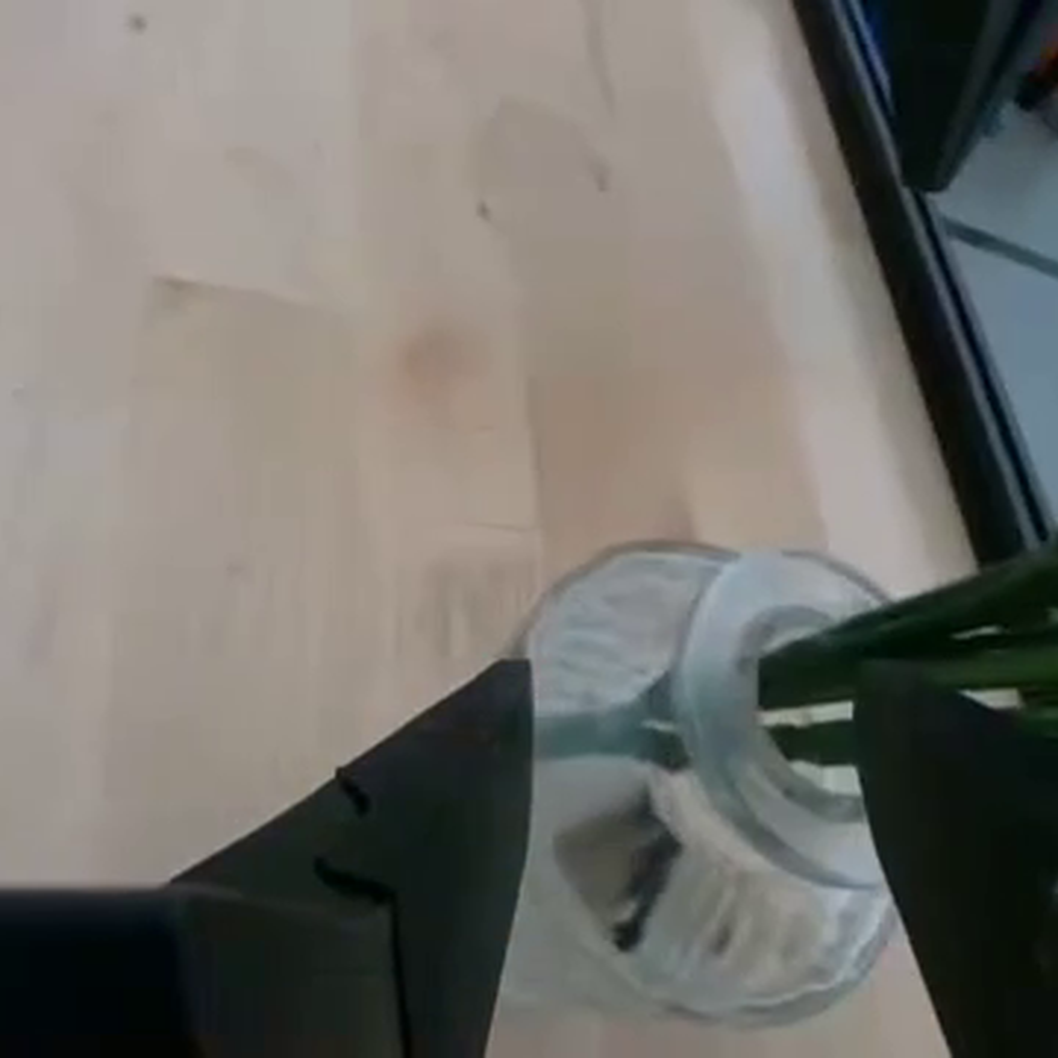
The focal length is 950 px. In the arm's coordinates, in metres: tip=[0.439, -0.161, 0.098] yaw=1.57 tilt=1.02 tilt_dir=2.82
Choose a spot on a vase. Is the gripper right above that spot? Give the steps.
Vase: pixel (706, 906)
Where the gripper would land: (418, 881)
Gap right in the image ≈ 0.016 m
Gap up in the image ≈ -0.018 m
Image right, in the arm's axes = (cos(yaw), sin(yaw)) = (cos(1.57), sin(1.57)) = (0.001, 1.000)
Image up, in the arm's axes = (-sin(yaw), cos(yaw)) = (-1.000, 0.001)
Move = gap right × image right + gap up × image up = 0.016 × (0.001, 1.000) + (-0.018) × (-1.000, 0.001) = (0.018, 0.016) m
Goal = tip + move = (0.439, -0.161) + (0.018, 0.016) = (0.457, -0.145) m
Distance to move = √(0.018² + 0.016²) = 0.024 m
Lined up (within 0.02 m)? 0.024 ≥ 0.02, so no
